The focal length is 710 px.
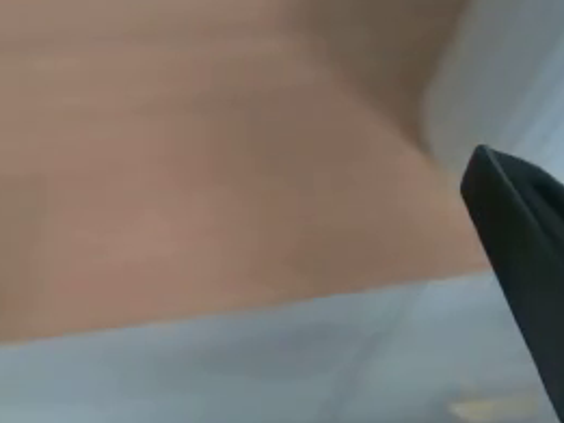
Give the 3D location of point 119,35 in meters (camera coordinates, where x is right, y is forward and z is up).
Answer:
(-0.134, 0.571, 0.146)

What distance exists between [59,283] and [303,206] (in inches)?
7.07

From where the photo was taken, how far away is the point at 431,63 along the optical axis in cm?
61.1

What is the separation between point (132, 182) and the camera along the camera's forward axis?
495 millimetres

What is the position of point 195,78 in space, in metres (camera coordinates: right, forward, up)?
(-0.070, 0.560, 0.106)

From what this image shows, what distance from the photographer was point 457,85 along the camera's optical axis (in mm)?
531

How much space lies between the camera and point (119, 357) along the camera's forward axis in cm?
51.1

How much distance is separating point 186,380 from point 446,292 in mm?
236

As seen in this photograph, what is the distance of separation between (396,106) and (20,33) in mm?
309

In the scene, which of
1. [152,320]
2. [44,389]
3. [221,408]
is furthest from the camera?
[221,408]

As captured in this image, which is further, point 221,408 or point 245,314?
point 221,408

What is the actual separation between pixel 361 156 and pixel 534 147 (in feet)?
0.385

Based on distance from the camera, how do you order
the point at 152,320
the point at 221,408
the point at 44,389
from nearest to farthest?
the point at 152,320
the point at 44,389
the point at 221,408

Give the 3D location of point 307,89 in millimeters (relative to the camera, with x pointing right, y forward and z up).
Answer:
(19, 573, 97)

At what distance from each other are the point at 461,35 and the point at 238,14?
0.188 metres

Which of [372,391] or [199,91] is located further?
[372,391]

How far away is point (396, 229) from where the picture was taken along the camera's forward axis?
515mm

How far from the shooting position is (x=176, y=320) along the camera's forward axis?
17.70 inches

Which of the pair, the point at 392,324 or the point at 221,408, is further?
the point at 221,408

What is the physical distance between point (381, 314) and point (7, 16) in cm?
39.3

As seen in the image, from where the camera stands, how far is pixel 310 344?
612 mm

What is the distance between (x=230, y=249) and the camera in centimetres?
48.1

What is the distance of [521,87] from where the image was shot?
47.0cm
